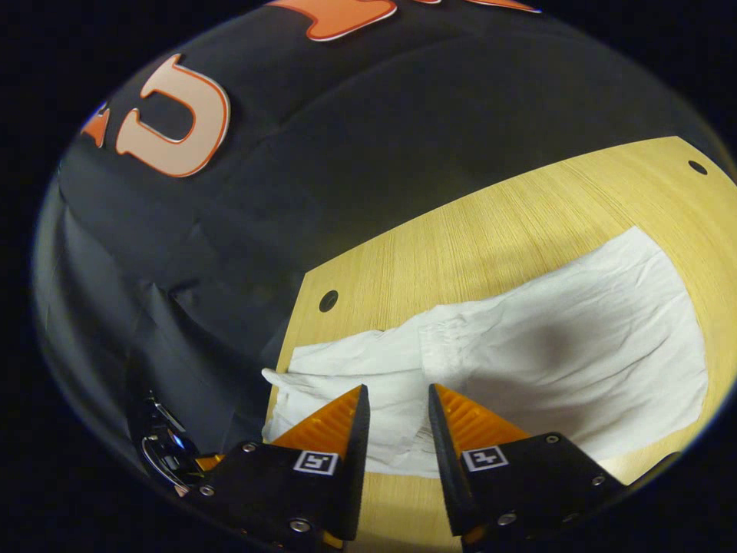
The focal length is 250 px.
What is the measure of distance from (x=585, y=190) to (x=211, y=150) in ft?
2.00

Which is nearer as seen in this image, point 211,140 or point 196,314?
point 211,140

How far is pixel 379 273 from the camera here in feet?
1.43

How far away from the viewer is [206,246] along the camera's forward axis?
1.695 feet

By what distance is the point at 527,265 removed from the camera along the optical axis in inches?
9.97

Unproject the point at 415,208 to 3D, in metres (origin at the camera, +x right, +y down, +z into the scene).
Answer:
(0.087, -0.146, 0.440)

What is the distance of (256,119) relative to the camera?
0.27 meters

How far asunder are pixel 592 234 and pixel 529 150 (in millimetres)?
194

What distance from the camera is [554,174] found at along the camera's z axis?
301mm

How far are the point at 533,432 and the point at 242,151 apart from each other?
550 mm

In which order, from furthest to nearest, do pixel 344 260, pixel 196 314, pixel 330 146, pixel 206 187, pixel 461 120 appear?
pixel 196 314 → pixel 344 260 → pixel 206 187 → pixel 330 146 → pixel 461 120

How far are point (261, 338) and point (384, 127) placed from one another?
75.6 cm

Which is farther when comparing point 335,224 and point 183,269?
point 183,269

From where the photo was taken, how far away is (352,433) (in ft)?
0.29

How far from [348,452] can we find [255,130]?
16.69 inches

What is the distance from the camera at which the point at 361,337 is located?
0.35 metres

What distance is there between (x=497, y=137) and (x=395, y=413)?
44.8 cm

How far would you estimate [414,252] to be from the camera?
408 millimetres

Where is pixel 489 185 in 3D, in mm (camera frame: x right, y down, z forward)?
(215, -190, 379)

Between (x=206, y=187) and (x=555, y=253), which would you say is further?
(x=206, y=187)

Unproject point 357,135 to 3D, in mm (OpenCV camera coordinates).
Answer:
(-21, -232, 304)

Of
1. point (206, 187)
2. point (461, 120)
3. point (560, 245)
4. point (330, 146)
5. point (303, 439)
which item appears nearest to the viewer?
point (303, 439)

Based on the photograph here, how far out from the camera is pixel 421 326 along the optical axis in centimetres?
29.6
